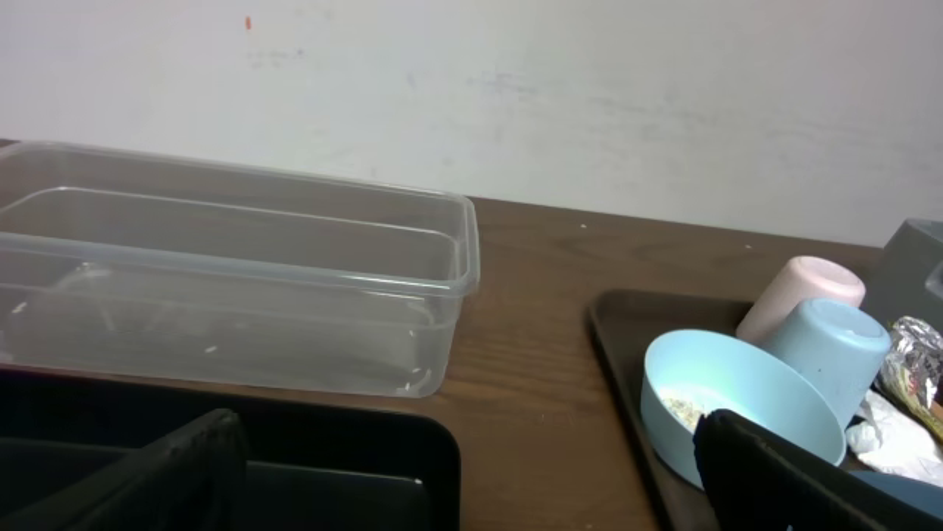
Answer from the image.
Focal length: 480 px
Input: Splitting the photo down the middle, which half would be safe to throw away if the part of the small light-blue bowl located at (709, 369) is needed, right or left?
Output: left
Input: If a left-to-right scan line sweeps across the photo, does it pass the gripper after or before the pale-blue round cup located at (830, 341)?
Output: before
Input: After flipping this image so top swaps with bottom, is the pale-blue round cup on the right or left?
Output: right
